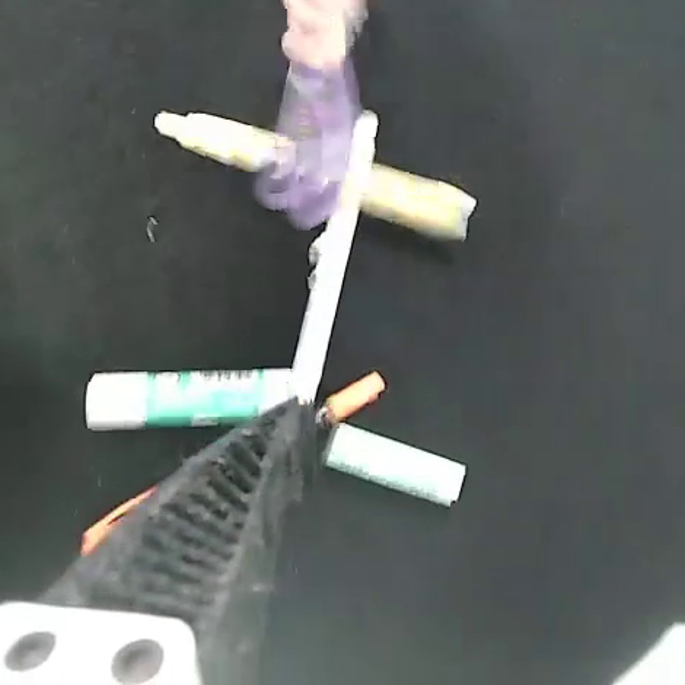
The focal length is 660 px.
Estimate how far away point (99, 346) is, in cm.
27.6
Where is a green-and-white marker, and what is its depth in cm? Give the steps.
Position in the image: (124, 400)
Edge pixels: (188, 372), (189, 424)
Size in pixels = sqrt((189 - 188)^2 + (424 - 372)^2) = 52 px
Physical size: about 2.2 cm
Distance from the camera = focal length * physical size / size in pixels = 660 * 2.2 / 52 = 27.9 cm
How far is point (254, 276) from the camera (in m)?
0.294
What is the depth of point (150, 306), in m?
0.282
